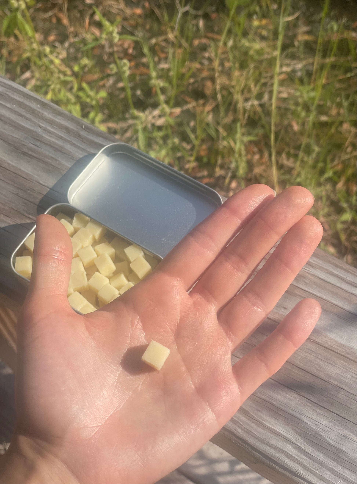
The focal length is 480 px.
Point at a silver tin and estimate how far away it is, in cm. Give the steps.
Position in the image: (137, 199)
Opposite edges: (50, 206), (221, 204)
Size in the image = sqrt((221 - 50)**2 + (206 - 204)**2) = 171 px
Real size ~ 10.5 cm
Depth = focal length * real size / size in the image = 480 * 10.5 / 171 = 29.5 cm
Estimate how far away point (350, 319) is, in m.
0.262
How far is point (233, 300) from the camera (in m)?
0.254
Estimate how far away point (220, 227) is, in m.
0.259
